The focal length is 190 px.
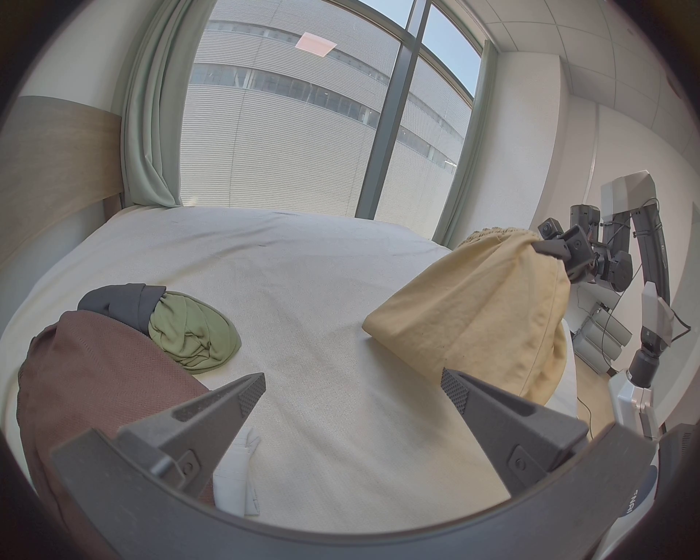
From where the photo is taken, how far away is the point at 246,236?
55.8cm

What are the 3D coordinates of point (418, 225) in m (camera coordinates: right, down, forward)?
(0.710, -0.576, 1.856)

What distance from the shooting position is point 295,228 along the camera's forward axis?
76.2 cm

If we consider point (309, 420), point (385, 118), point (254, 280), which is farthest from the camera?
point (385, 118)

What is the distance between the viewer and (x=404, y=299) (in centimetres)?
26.4

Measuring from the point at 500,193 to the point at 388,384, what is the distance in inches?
83.21

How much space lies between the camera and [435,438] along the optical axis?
17.7 centimetres

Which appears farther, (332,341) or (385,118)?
(385,118)

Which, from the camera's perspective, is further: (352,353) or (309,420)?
(352,353)

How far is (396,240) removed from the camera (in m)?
1.02

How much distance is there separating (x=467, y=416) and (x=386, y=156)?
5.058ft

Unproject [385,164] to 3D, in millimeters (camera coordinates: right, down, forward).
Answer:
(263, -871, 1262)

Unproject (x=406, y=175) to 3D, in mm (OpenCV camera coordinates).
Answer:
(490, -913, 1466)

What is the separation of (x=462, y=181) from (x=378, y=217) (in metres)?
0.99

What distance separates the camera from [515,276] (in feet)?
0.53

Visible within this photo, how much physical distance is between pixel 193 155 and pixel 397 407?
1322mm

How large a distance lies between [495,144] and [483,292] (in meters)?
2.23

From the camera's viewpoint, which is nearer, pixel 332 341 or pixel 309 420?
pixel 309 420

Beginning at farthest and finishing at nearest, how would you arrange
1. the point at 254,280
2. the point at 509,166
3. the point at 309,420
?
the point at 509,166, the point at 254,280, the point at 309,420

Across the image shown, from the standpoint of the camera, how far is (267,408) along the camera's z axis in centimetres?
17.4

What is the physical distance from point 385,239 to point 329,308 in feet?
2.28

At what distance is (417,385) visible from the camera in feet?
0.81

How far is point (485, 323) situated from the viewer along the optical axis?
0.534 feet
